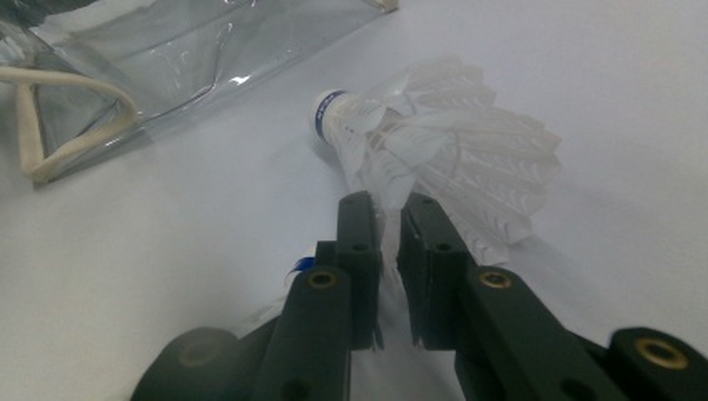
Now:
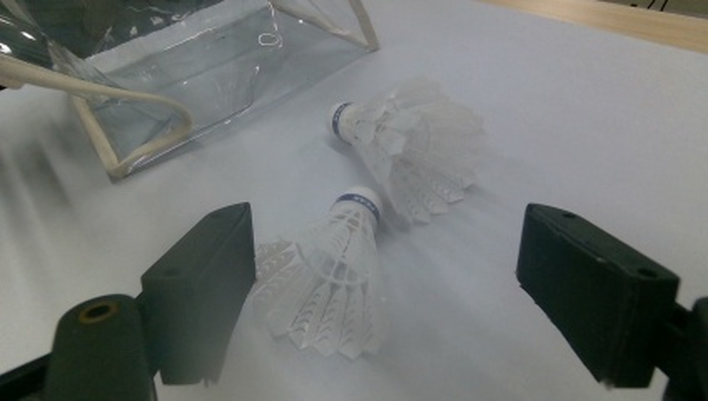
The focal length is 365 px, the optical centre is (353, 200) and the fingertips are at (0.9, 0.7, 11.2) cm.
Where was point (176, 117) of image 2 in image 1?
[118, 102]
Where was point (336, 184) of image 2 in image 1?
[316, 213]
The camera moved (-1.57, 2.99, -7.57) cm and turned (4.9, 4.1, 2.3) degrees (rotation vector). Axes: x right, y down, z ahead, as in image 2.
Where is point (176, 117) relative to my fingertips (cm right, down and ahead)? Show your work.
Match in image 1: (118, 102)
Lens distortion: small
With the camera's turn undone = (118, 102) rotated by (-4.9, -4.1, -2.3) degrees = (81, 141)
Parallax in x = 81 - 176 = -95 px
Pixels from centre = 81 - 353 = -272 px
Depth = (focal length × move right - pixels from centre × move ahead) / parallax = (365 × (-1.57) - (-272) × (-7.57)) / (-95) = (-573.05 - 2059.04) / (-95) = -2632.09 / (-95) = 27.7 cm
Right of the camera ≈ -13.6 cm
Down from the camera ≈ -6.3 cm
From the fingertips = (right, down, depth) - fingertips = (-13.6, -6.3, 27.7) - (0.9, 0.7, 11.2) = (-14.5, -7.0, 16.5) cm
If I closed now, would that point be between the fingertips? no
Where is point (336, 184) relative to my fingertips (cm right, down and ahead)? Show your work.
Match in image 1: (316, 213)
Lens distortion: small
With the camera's turn undone = (316, 213) rotated by (-4.9, -4.1, -2.3) degrees = (290, 247)
Parallax in y = 247 - 184 = 63 px
Pixels from centre = 247 - 200 = 47 px
Depth = (focal length × move down - pixels from centre × move ahead) / parallax = (365 × 2.99 - 47 × (-7.57)) / 63 = (1091.35 - (-355.79)) / 63 = 1447.14 / 63 = 23.0 cm
Right of the camera = (x - centre x) × depth / focal length = (336 - 353) × 23.0 / 365 = -1.1 cm
Down from the camera = (y - centre y) × depth / focal length = (184 - 200) × 23.0 / 365 = -1.0 cm
From the fingertips = (right, down, depth) - fingertips = (-1.1, -1.0, 23.0) - (0.9, 0.7, 11.2) = (-2.0, -1.7, 11.8) cm
If I closed now, would that point be between the fingertips? no
